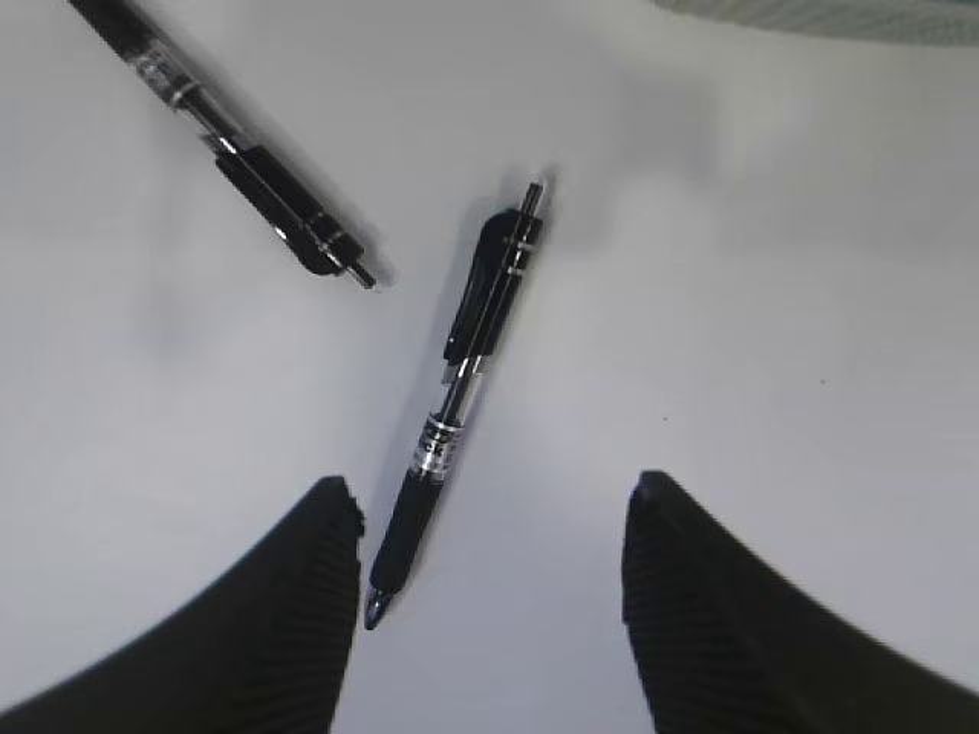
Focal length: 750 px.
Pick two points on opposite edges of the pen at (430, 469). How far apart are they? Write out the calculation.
True size ≈ 13.5 cm
Edges: (382, 617), (517, 211)
Apparent size = √((517 - 382)² + (617 - 211)²) = 428 px
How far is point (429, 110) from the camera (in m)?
0.22
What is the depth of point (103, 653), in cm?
25.6
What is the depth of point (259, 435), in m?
0.24
